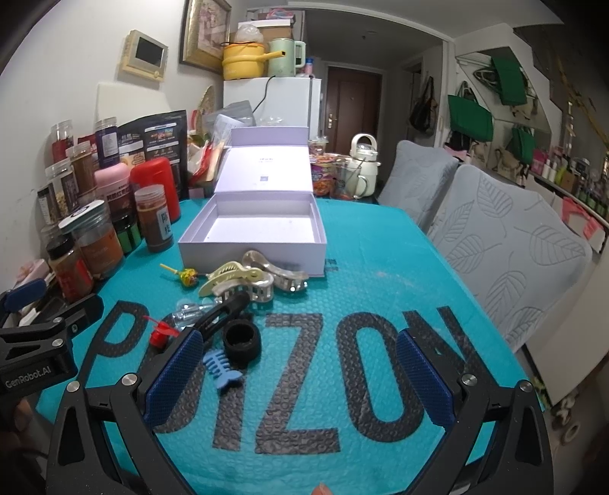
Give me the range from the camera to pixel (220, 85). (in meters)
About 1.026 meters.

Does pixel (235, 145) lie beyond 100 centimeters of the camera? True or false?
False.

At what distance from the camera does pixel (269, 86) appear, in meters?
About 0.931 meters.

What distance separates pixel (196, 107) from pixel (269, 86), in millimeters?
About 371 millimeters.

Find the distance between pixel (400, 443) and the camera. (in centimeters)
About 15.1 centimeters.

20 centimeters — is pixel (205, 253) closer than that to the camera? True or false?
False.

